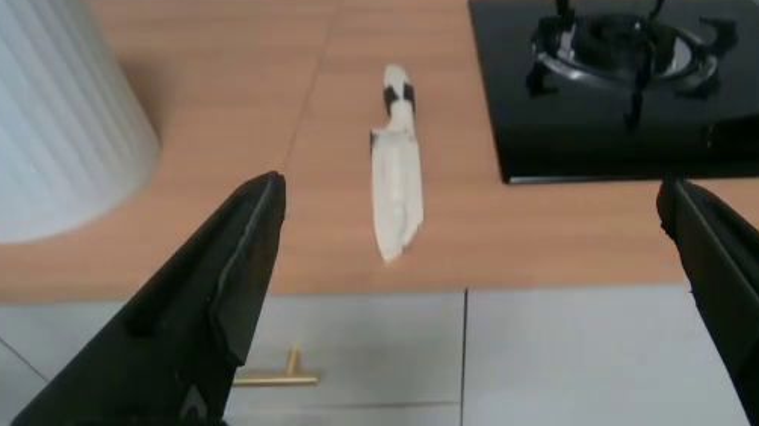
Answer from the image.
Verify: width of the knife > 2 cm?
Yes
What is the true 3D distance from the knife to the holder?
24.5 cm
